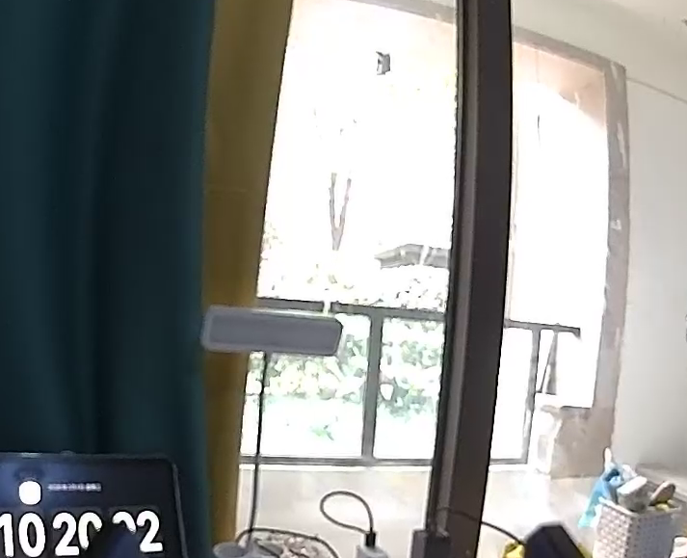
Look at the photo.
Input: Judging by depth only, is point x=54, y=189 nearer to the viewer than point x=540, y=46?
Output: yes
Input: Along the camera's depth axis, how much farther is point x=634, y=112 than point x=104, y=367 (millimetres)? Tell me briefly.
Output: Just about 475 mm.
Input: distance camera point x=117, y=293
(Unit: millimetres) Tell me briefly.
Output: Somewhere near 622 mm.
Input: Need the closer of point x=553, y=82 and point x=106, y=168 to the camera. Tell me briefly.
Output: Point x=106, y=168, by the look of it.
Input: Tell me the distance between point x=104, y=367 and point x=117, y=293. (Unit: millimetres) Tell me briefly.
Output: Best guess: 86 mm.
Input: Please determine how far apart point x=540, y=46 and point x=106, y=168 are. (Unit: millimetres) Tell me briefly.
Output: That's roughly 792 mm.
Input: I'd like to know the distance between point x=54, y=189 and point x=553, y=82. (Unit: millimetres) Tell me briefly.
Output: It's about 873 mm.
